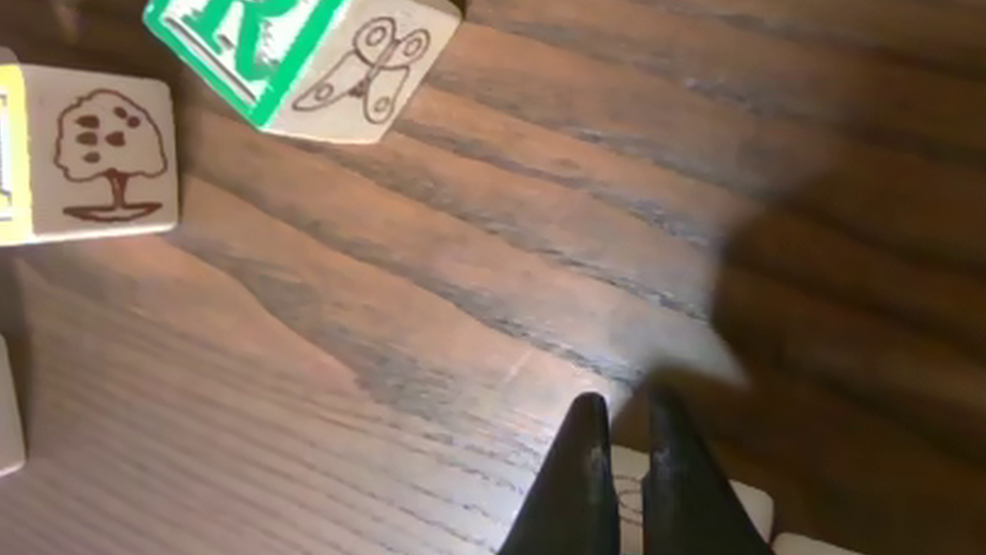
Distance from the fingertips to the yellow-faced wooden cube at pixel (x=40, y=144): 108 millimeters.
